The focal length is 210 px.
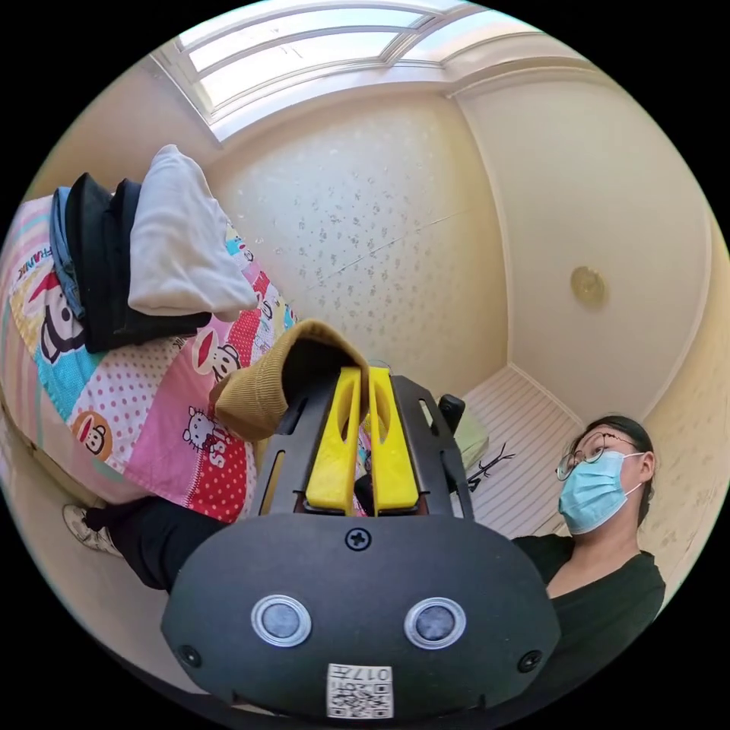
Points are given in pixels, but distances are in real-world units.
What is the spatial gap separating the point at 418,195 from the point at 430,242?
1.310ft

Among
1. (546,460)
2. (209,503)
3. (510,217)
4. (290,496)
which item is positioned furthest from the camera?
(546,460)

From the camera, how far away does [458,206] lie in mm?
1386

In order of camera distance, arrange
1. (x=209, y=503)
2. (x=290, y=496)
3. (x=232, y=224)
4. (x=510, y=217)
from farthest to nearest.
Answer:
(x=510, y=217), (x=232, y=224), (x=209, y=503), (x=290, y=496)

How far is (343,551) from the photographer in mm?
44

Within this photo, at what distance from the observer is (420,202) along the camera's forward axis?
1313 mm

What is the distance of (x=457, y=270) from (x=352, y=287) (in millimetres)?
1000

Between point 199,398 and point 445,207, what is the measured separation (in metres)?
1.982

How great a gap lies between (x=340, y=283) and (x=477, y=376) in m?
2.288

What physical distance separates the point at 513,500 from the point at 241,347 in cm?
285.1

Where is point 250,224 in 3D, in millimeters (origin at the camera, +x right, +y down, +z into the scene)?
(-775, -974, 1085)

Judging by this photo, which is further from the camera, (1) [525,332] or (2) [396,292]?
(1) [525,332]

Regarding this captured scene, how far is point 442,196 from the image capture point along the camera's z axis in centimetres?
131.0

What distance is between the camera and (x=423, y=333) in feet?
6.775

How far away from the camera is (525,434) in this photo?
2.245 meters

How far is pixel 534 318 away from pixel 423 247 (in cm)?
153.3

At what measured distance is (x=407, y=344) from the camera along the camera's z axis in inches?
81.87

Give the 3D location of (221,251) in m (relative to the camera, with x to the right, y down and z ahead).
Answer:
(-0.238, -0.197, 0.266)

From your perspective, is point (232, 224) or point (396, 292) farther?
point (396, 292)

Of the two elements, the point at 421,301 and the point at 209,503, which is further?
the point at 421,301

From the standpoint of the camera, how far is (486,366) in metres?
2.754

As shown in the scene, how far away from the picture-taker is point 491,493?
2.005 metres

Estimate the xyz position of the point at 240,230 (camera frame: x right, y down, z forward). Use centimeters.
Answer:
(-84.2, -93.6, 108.1)
